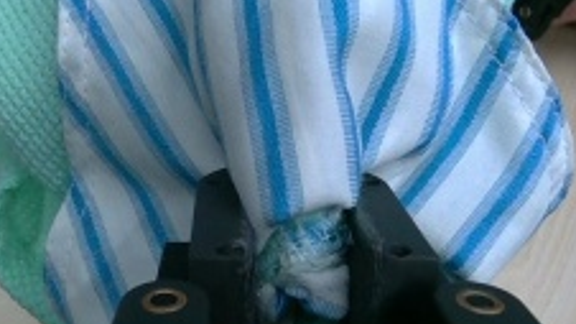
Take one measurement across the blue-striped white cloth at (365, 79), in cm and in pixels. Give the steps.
Real size ≈ 8.7 cm
Edges: (65, 124), (534, 55)
Size in pixels = √((534 - 65)² + (124 - 55)²) = 474 px
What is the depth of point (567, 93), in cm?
33.0
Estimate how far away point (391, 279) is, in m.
0.076
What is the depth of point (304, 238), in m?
0.089
